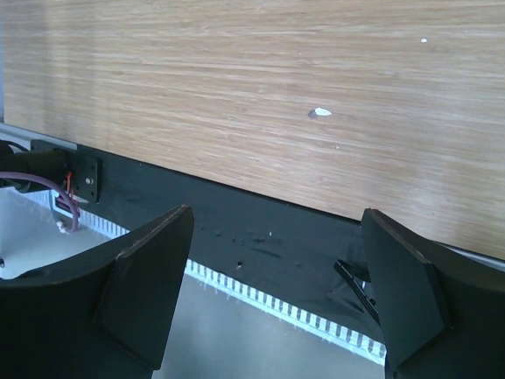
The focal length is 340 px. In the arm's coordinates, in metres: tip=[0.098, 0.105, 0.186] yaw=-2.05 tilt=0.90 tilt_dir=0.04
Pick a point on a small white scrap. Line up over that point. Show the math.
Small white scrap: pixel (321, 112)
Going straight down, the gripper lands at: (384, 168)
Gap right in the image: about -0.061 m
Gap up in the image: about 0.048 m
Image right, in the arm's axes = (cos(yaw), sin(yaw)) = (cos(-2.05), sin(-2.05)) = (-0.461, -0.887)
Image up, in the arm's axes = (-sin(yaw), cos(yaw)) = (0.887, -0.461)
Move = gap right * image right + gap up * image up = -0.061 * (-0.461, -0.887) + 0.048 * (0.887, -0.461) = (0.071, 0.032) m
Goal = tip + move = (0.098, 0.105) + (0.071, 0.032) = (0.169, 0.137) m
Length of the move = sqrt(0.071^2 + 0.032^2) = 0.078 m
Lined up already (within 0.02 m)? 0.078 >= 0.02, so no
